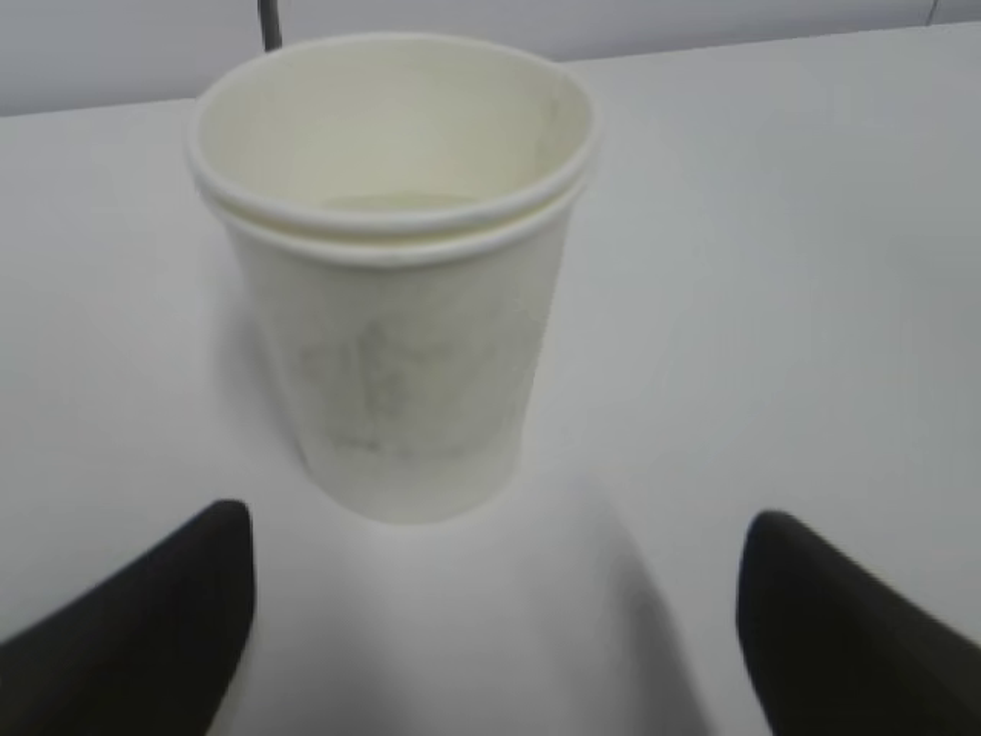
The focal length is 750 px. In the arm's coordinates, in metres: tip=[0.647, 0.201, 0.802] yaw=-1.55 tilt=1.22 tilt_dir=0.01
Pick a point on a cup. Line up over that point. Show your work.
Cup: pixel (400, 307)
Spot straight below the gripper: (497, 645)
Error right in the image ≈ -0.018 m
Error up in the image ≈ 0.018 m
Image right, in the arm's axes = (cos(yaw), sin(yaw)) = (cos(-1.55), sin(-1.55)) = (0.021, -1.000)
Image up, in the arm's axes = (-sin(yaw), cos(yaw)) = (1.000, 0.021)
Move = error right × image right + error up × image up = -0.018 × (0.021, -1.000) + 0.018 × (1.000, 0.021) = (0.018, 0.018) m
Target = tip + move = (0.647, 0.201) + (0.018, 0.018) = (0.665, 0.219) m
Distance to move = √(0.018² + 0.018²) = 0.025 m
Already lined up (within 0.02 m)? 0.025 ≥ 0.02, so no
